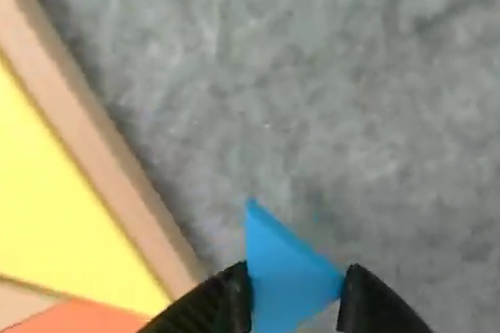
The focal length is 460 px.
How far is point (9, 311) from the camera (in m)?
0.14
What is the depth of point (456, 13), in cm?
10.5
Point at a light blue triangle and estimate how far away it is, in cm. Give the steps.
Position in the image: (279, 268)
Endpoints: (251, 278), (343, 271)
Size in pixels = √((343 - 251)² + (278 - 271)²) = 92 px
Actual size ≈ 2.6 cm
Depth = focal length × actual size / size in pixels = 460 × 2.6 / 92 = 13.0 cm
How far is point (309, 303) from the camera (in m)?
0.13
